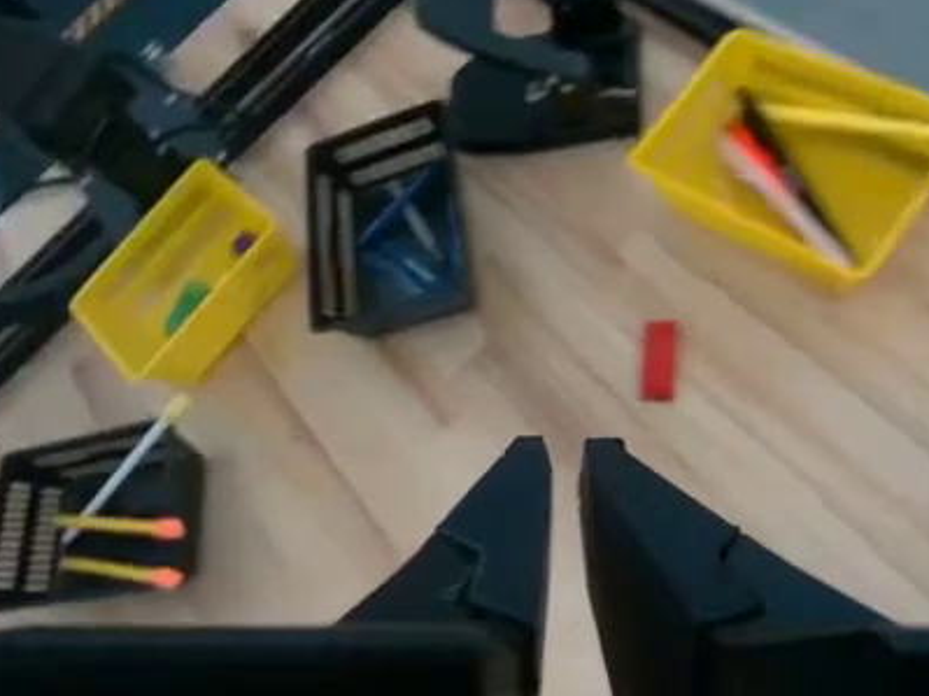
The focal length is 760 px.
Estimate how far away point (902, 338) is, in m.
0.42
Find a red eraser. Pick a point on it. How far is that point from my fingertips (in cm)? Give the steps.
Where the fingertips would meet: at (571, 466), depth: about 10.9 cm
Red eraser: at (657, 378), depth: about 45.1 cm
Ahead = object depth - fingertip depth = 45.1 - 10.9 = 34.2 cm
Right of the fingertips: about 8.4 cm
Down from the fingertips: about 0.5 cm
Distance = sqrt(ahead^2 + right^2 + down^2) = sqrt(34.2^2 + 8.4^2 + 0.5^2) = 35.2 cm
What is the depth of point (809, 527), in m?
0.40
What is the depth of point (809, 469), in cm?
40.7
